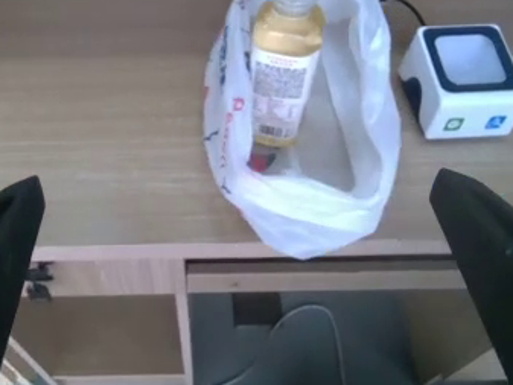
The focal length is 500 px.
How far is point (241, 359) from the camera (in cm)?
113.2
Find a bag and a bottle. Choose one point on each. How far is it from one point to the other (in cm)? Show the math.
Bag: pixel (312, 204), depth: about 40.5 cm
Bottle: pixel (288, 28), depth: about 42.7 cm
Offset across the image: about 15.2 cm
Depth offset = 42.7 - 40.5 = 2.2 cm
Straight-line distance = sqrt(offset across the image^2 + depth offset^2) = sqrt(15.2^2 + 2.2^2) = 15.4 cm
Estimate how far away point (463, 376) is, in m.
0.983
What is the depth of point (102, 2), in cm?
69.5
